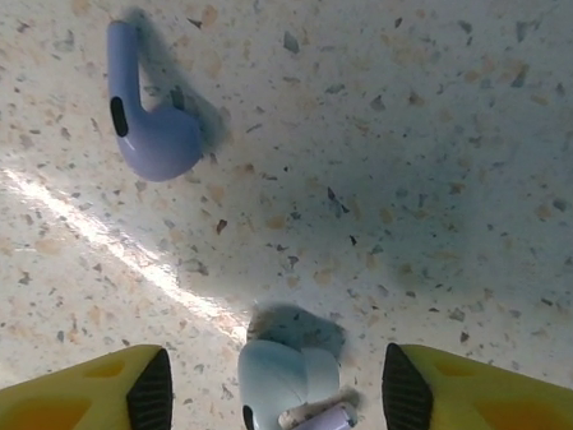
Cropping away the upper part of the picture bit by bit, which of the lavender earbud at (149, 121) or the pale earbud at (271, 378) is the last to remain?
The pale earbud
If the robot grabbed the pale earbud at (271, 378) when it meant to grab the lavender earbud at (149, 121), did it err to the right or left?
Right
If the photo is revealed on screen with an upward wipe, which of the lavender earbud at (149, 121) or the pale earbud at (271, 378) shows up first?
The pale earbud
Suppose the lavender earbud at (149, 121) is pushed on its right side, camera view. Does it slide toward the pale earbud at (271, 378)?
No
